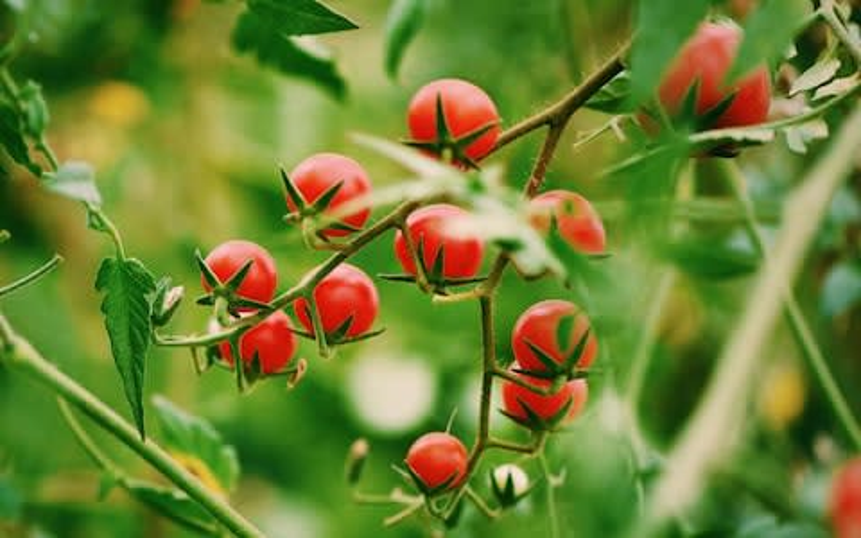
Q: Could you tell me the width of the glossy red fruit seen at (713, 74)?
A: 0.019 m
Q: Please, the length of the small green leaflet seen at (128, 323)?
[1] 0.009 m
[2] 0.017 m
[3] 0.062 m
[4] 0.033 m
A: 4
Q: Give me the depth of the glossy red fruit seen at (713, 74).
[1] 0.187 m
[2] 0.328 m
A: 2
